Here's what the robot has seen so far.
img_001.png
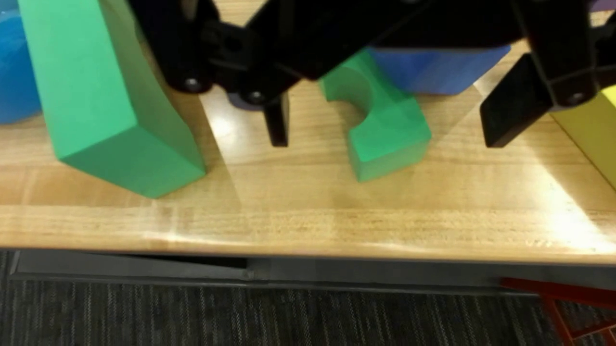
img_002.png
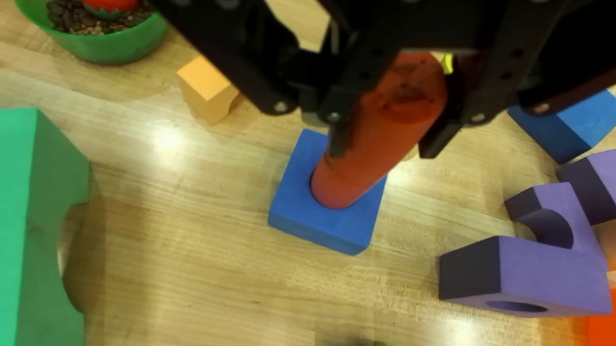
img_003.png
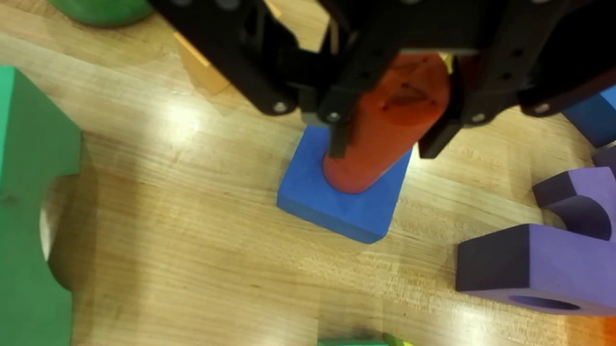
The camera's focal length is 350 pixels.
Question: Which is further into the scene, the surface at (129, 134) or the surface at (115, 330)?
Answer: the surface at (129, 134)

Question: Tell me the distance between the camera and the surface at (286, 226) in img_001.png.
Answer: 24.0 centimetres

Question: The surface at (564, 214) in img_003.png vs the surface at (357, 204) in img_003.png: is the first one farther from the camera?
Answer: yes

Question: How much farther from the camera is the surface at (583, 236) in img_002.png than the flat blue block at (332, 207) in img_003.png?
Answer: 7.6 centimetres

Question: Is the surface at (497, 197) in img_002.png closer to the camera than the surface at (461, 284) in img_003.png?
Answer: no

